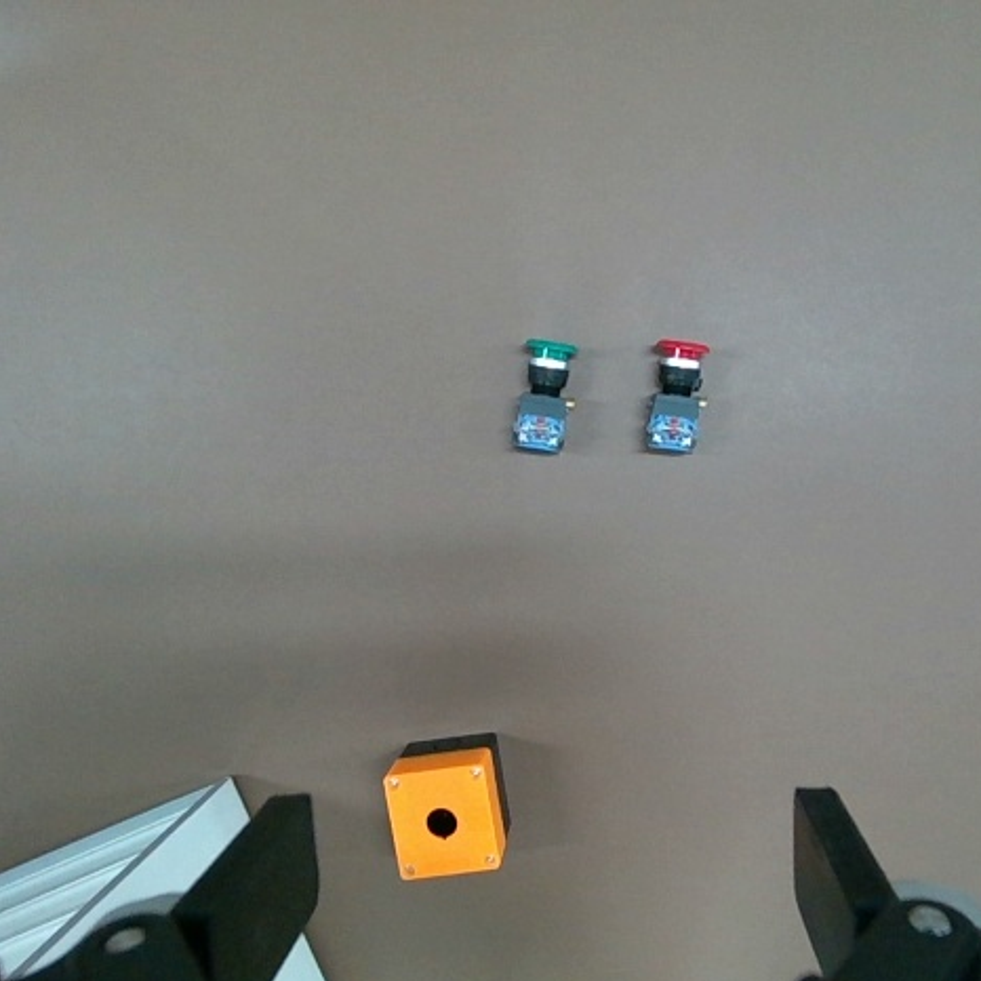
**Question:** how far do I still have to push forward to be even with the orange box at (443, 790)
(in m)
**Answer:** 0.389

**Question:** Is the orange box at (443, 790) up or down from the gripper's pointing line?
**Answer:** down

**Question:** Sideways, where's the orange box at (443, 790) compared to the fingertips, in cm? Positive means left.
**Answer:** +10.2

